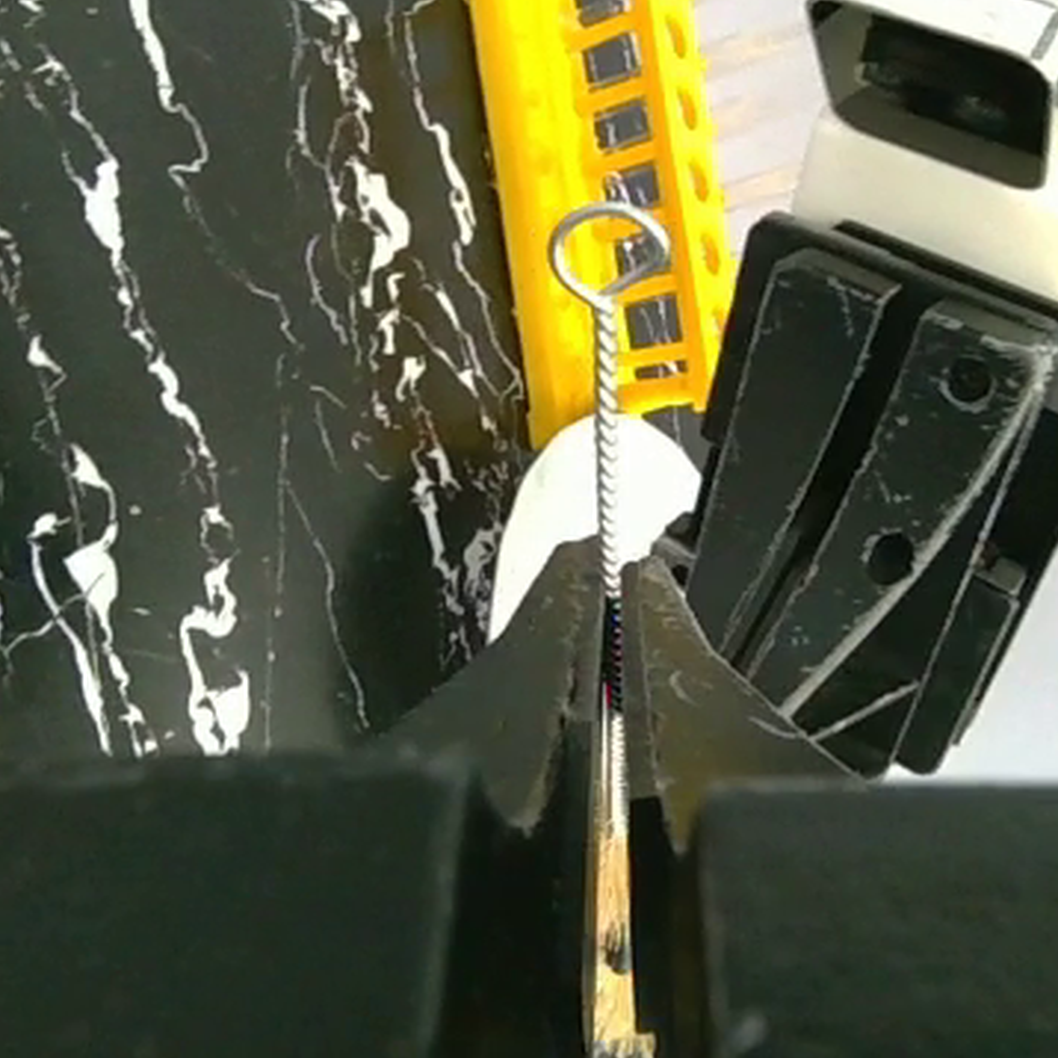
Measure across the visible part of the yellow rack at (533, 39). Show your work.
Physical size ~ 9.7 cm
Edges: (499, 172), (709, 140)
Size in the image = sqrt((709 - 499)**2 + (172 - 140)**2) = 212 px
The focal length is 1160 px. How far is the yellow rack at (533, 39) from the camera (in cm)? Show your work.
Depth = focal length * physical size / size in the image = 1160 * 9.7 / 212 = 53.1 cm
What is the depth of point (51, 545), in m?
0.31
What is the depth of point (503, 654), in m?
0.10
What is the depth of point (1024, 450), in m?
0.21
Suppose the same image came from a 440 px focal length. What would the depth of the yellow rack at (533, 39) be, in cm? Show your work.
Depth = focal length * physical size / size in the image = 440 * 9.7 / 212 = 20.1 cm
